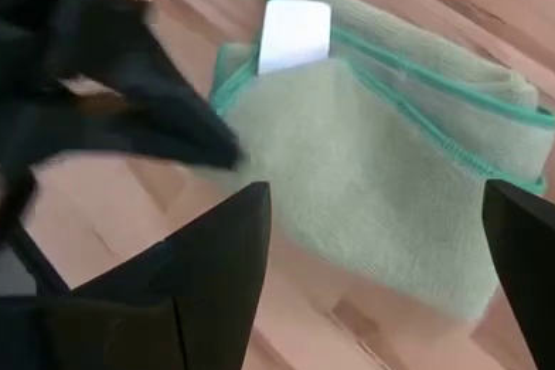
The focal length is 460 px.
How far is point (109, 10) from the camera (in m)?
0.146
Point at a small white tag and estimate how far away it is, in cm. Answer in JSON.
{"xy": [296, 33], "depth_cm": 24.9}
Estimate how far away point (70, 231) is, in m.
0.339
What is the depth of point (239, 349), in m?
0.083
